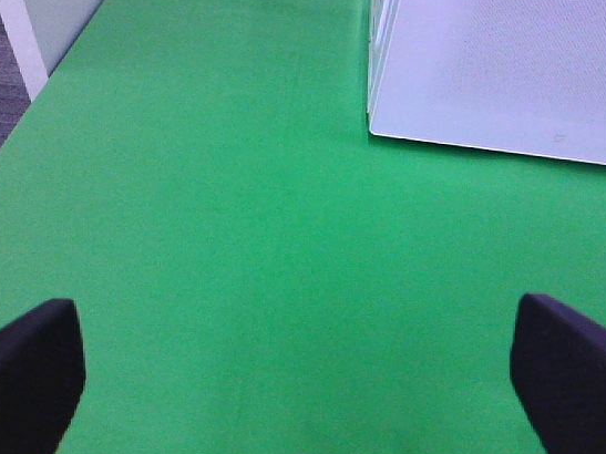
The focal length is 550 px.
Operator: depth of point (263, 38)
(in m)
Robot: 0.624 m
Operator: What's the distance from my viewpoint to point (206, 238)? (in m)
Robot: 0.448 m
Operator: Point (206, 238) from point (78, 238), distance? (in m)
Robot: 0.102 m
Operator: I need to know if point (303, 297) is closer than 0.77 m to the camera.
Robot: yes
